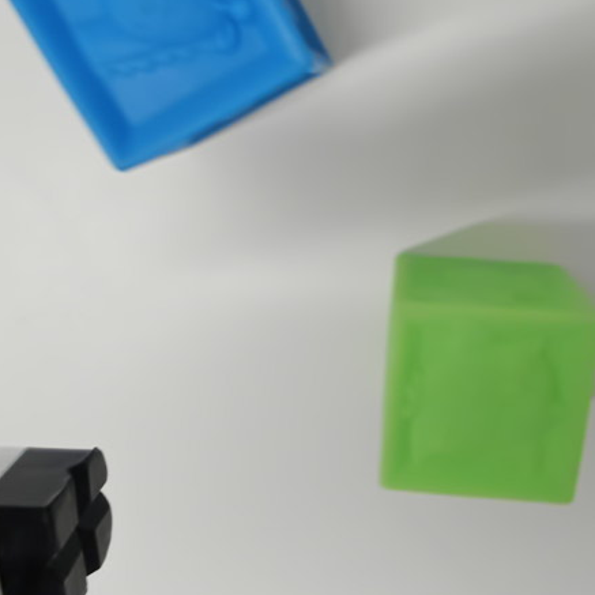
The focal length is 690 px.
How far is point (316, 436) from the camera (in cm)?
24.3
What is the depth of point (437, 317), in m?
0.178
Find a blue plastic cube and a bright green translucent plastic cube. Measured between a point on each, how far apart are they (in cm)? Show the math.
Blue plastic cube: at (165, 49), depth: about 16.2 cm
Bright green translucent plastic cube: at (496, 342), depth: about 17.9 cm
Difference in the image plane: about 10.6 cm
Depth difference = 17.9 - 16.2 = 1.7 cm
Total distance = sqrt(difference in the image plane^2 + depth difference^2) = sqrt(10.6^2 + 1.7^2) = 10.7 cm
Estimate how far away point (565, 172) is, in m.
0.217
